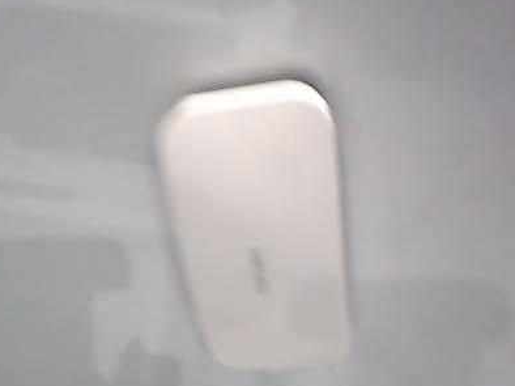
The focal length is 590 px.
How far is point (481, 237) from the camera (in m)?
0.24
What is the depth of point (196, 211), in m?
0.23
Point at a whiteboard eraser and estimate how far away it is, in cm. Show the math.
Position in the image: (255, 227)
Edge pixels: (175, 238), (341, 217)
Apparent size = √((341 − 175)² + (238 − 217)²) = 167 px
Physical size ≈ 6.5 cm
Distance from the camera = focal length × physical size / apparent size = 590 × 6.5 / 167 = 23.0 cm
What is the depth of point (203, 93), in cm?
21.4
